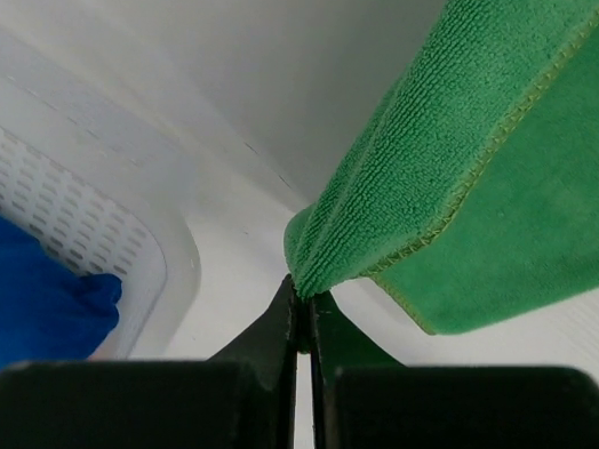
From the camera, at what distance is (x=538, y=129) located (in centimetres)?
20.6

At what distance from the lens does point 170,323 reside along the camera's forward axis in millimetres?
189

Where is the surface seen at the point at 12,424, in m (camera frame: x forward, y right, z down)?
(0.033, -0.021, 0.015)

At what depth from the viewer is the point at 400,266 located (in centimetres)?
25.1

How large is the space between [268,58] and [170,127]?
2.75 inches

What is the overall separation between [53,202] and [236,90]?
151 mm

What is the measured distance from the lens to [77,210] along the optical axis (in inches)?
11.54

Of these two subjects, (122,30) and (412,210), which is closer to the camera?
(412,210)

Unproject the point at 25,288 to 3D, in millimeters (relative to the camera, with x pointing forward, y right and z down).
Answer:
(274, -168, 39)

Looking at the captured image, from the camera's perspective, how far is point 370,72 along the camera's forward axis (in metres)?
0.217

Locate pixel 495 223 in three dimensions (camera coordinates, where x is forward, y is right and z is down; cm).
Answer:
(23.4, 10.4, -0.1)

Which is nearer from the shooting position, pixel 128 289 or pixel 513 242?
pixel 513 242

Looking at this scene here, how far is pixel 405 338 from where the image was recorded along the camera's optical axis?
0.293 m

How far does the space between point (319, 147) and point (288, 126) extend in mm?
20

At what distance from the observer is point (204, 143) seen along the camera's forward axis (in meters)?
0.255

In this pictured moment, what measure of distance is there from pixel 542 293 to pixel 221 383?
0.845 ft

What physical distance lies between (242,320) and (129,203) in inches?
6.88

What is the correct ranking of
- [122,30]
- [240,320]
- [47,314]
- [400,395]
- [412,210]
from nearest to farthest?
[400,395], [412,210], [122,30], [47,314], [240,320]

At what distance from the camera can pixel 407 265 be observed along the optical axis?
0.820 ft

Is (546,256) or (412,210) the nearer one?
(412,210)

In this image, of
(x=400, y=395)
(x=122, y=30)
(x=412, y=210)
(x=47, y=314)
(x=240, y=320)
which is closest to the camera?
(x=400, y=395)

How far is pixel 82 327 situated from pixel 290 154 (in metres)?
0.171

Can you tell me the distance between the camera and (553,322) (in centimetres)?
26.6
